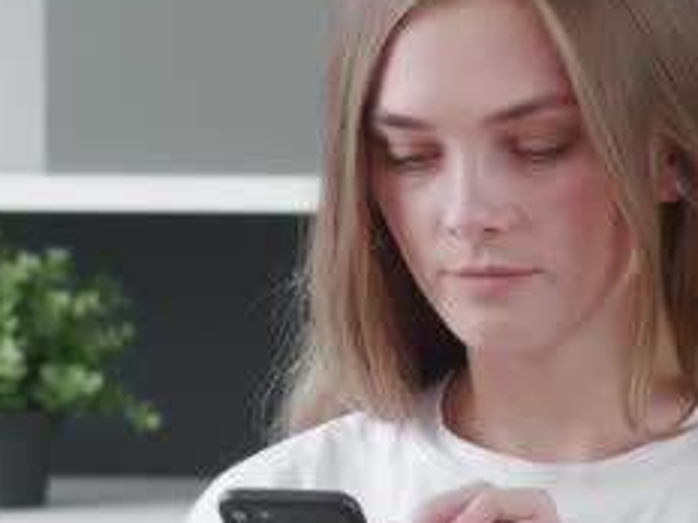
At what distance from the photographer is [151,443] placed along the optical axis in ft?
11.6

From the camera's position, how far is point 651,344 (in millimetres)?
1595

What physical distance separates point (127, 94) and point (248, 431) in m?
0.51

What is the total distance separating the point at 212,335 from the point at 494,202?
6.79ft

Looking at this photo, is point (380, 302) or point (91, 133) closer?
point (380, 302)

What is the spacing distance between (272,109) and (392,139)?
1676 mm

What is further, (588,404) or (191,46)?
(191,46)

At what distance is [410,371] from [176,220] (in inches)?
74.1

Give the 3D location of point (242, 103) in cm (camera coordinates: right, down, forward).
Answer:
(-12, -17, 319)

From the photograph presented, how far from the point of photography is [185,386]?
3.52 m

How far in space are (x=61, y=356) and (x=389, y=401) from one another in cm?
162

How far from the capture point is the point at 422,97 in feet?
4.88

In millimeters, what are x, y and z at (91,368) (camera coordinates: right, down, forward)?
(-285, 119, 3273)

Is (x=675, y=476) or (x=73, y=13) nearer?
(x=675, y=476)

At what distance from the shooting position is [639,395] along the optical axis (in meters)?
1.59

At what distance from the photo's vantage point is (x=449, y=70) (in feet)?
4.86

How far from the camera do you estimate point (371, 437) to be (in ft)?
5.43

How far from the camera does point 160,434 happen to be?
3.52 m

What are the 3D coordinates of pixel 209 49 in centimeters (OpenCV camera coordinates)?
(-15, -23, 320)

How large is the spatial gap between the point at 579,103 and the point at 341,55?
0.45 ft

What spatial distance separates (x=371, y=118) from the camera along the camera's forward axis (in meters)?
1.52
